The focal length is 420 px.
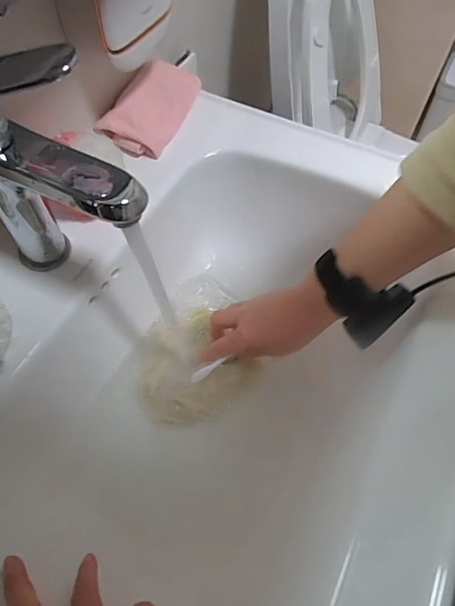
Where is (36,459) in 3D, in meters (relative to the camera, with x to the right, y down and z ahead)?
(-0.172, 0.141, 0.382)

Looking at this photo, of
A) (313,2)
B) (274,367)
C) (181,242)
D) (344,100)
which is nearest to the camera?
(274,367)

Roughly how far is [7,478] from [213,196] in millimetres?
354

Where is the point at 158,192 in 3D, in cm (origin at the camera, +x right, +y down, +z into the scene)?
(-8.0, -12.9, 49.3)

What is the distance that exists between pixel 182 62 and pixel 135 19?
0.579 feet

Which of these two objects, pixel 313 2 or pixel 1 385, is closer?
pixel 1 385

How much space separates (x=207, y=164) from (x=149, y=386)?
0.867 feet

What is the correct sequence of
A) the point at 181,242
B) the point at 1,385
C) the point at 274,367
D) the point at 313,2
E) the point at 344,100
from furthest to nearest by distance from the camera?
the point at 344,100
the point at 313,2
the point at 181,242
the point at 274,367
the point at 1,385

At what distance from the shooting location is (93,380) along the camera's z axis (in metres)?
0.450

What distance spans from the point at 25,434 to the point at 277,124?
17.26 inches

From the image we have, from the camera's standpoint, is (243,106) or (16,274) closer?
(16,274)

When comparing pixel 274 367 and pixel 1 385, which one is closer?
pixel 1 385

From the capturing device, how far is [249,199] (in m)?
0.508

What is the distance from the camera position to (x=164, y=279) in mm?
539

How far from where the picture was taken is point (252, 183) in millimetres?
498

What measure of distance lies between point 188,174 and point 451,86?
37.05 inches

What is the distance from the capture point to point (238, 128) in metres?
0.514

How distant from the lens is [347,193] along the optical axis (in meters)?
0.495

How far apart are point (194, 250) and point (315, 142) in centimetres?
19.5

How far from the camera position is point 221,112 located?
0.520 m

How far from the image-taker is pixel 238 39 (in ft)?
2.788

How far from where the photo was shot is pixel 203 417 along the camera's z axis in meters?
0.454

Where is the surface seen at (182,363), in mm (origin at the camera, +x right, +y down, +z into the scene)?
(-53, 70, 492)
